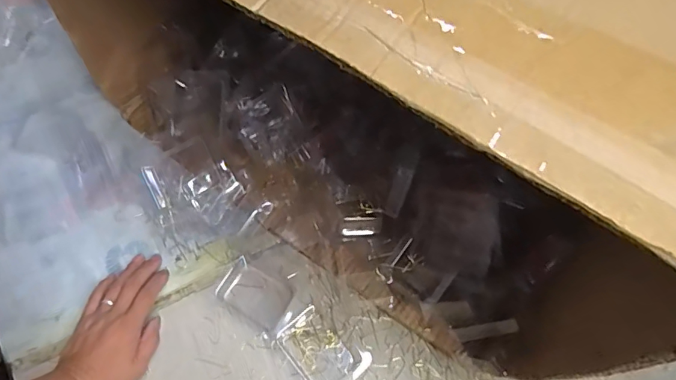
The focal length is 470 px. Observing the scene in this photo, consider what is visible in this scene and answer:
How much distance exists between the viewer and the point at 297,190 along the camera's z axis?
1.861ft

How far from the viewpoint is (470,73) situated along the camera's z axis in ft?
0.829

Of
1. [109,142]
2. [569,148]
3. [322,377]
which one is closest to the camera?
[569,148]

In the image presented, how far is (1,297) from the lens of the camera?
0.500m

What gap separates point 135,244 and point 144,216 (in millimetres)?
36

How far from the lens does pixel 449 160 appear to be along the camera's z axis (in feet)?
1.666

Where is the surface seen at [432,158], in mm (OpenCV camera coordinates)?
(99, -34, 516)

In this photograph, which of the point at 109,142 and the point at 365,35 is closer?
the point at 365,35

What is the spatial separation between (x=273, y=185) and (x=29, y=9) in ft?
1.484

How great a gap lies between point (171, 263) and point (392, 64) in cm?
39.9

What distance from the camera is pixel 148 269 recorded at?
0.517m

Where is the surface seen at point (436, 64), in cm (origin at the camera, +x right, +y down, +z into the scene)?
(5.1, -6.6, 25.3)

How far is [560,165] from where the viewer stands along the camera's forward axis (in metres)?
0.236

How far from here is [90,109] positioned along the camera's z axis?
60.7 centimetres

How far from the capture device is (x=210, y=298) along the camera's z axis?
0.530 metres

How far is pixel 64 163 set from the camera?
0.563m

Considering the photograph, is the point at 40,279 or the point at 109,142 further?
the point at 109,142

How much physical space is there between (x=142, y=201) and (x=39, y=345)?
0.629ft

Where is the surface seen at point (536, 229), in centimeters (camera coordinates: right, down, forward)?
(18.7, 3.8, 47.4)

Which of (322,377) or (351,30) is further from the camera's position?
(322,377)

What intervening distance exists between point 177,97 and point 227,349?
306 millimetres

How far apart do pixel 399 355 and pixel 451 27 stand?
0.377 m

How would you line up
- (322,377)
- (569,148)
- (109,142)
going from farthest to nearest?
1. (109,142)
2. (322,377)
3. (569,148)
